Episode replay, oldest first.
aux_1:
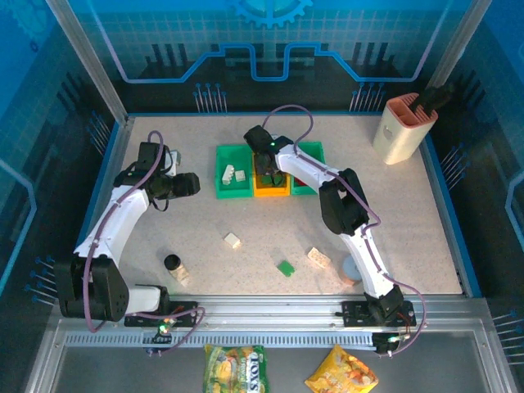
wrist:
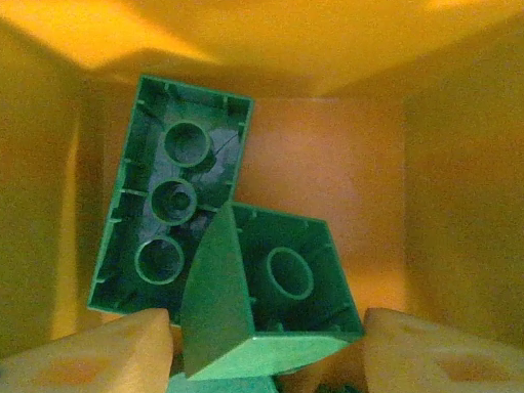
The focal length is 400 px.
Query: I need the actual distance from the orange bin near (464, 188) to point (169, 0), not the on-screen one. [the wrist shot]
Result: 3.2 inches.
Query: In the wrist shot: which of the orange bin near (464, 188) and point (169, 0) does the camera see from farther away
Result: The orange bin near (464, 188).
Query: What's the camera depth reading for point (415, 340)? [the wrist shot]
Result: 2.9 inches.
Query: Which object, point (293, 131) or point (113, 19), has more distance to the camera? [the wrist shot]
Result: Point (293, 131).
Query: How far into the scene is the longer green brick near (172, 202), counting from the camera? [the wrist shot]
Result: 4.4 inches.
